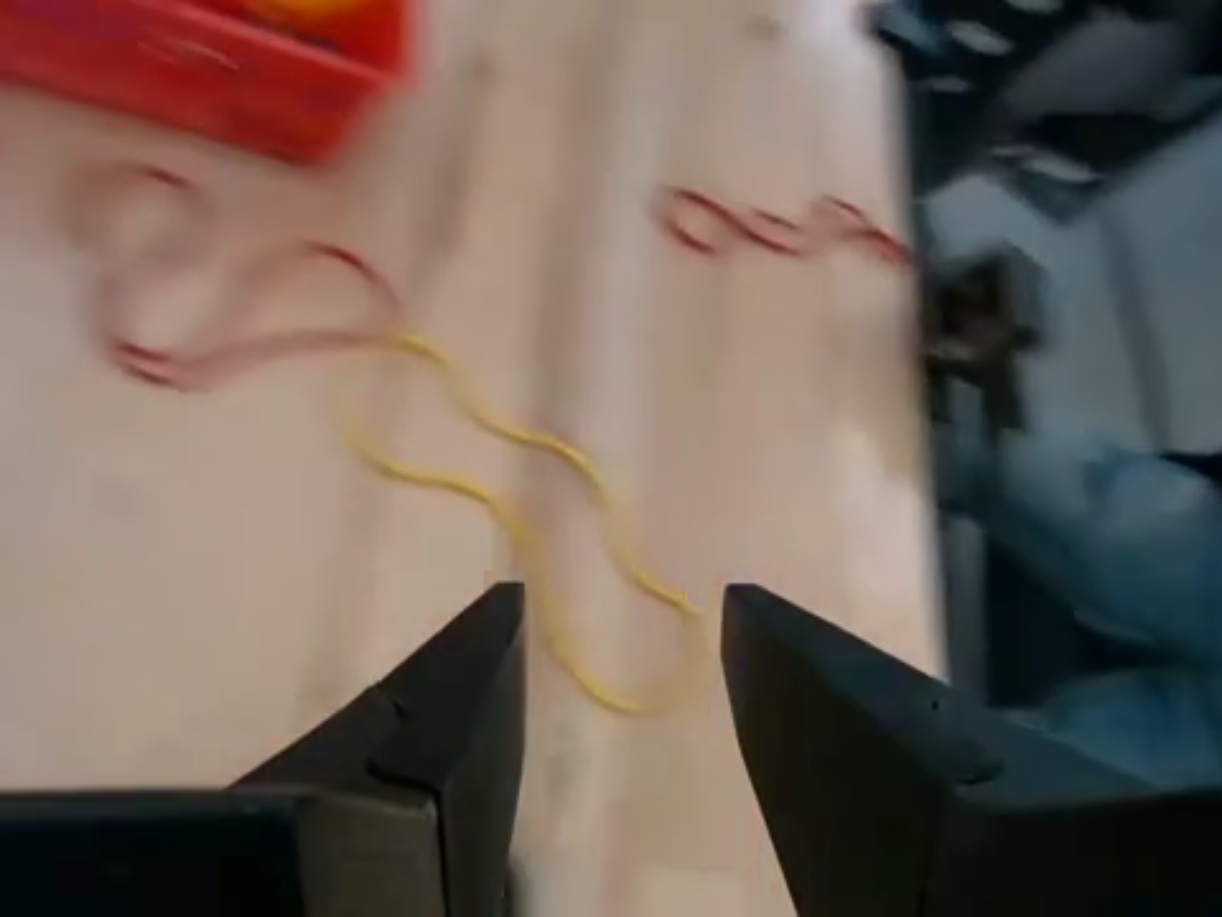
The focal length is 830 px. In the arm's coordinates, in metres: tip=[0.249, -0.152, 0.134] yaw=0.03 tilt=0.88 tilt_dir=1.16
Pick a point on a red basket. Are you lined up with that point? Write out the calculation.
Red basket: pixel (179, 62)
Going straight down, the gripper lands at: (356, 727)
Gap right in the picture: about -0.078 m
Gap up in the picture: about 0.177 m
Picture right, in the arm's axes = (cos(yaw), sin(yaw)) = (cos(0.03), sin(0.03)) = (1.000, 0.030)
Picture up, in the arm's axes = (-sin(yaw), cos(yaw)) = (-0.030, 1.000)
Move = gap right * picture right + gap up * picture up = -0.078 * (1.000, 0.030) + 0.177 * (-0.030, 1.000) = (-0.083, 0.175) m
Goal = tip + move = (0.249, -0.152) + (-0.083, 0.175) = (0.166, 0.023) m
Distance to move = sqrt((-0.083)^2 + 0.175^2) = 0.194 m
Lined up (within 0.02 m)? 0.194 >= 0.02, so no
